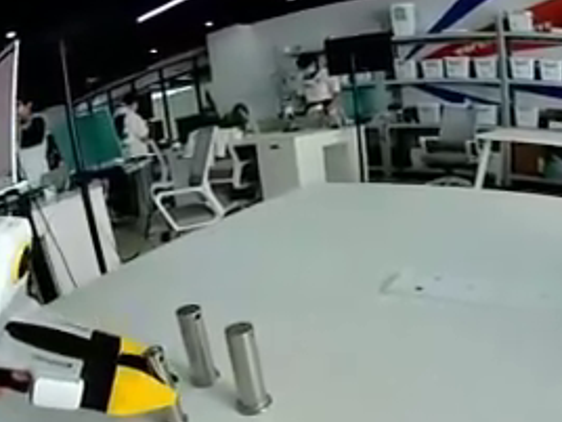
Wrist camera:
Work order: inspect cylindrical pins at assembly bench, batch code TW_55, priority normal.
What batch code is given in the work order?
TW_55
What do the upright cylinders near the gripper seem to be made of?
Shiny metal, perhaps steel
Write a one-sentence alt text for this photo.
A robot gripper with yellow tips works at a pale table holding shiny upright pins, with an office workspace behind it.
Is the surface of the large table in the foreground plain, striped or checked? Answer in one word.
Plain
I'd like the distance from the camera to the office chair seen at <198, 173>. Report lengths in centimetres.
About 262 centimeters
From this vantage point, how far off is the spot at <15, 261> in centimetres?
About 23 centimeters
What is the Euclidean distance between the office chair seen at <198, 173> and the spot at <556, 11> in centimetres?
About 465 centimeters
